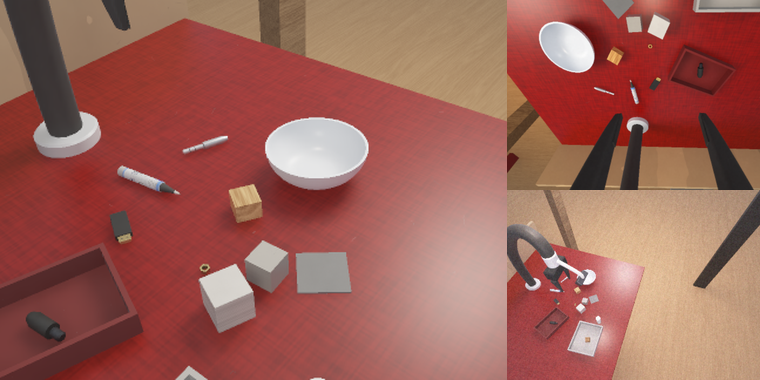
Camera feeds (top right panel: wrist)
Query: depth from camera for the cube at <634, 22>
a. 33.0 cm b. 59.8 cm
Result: a. 33.0 cm
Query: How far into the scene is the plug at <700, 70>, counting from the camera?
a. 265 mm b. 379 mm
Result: b. 379 mm
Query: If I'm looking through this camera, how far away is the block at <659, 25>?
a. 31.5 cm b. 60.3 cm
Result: a. 31.5 cm
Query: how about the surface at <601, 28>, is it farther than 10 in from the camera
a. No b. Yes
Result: b. Yes
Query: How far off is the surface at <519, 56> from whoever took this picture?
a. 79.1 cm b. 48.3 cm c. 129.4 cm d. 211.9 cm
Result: b. 48.3 cm
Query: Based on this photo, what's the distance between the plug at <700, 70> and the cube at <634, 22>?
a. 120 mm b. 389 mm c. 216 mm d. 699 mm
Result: c. 216 mm
